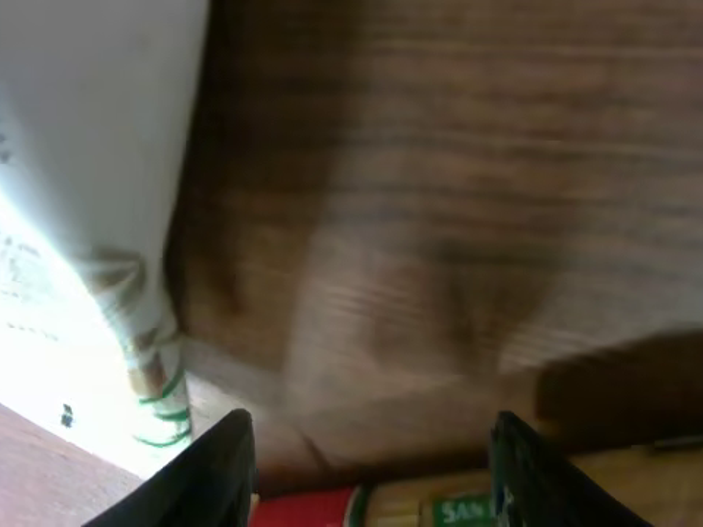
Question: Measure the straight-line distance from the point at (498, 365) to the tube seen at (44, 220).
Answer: 88mm

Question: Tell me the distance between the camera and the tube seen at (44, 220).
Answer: 77mm

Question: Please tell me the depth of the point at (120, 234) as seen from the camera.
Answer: 83mm

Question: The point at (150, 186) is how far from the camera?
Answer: 82mm

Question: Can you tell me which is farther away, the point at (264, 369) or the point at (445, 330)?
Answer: the point at (264, 369)

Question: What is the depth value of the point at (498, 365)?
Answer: 100mm

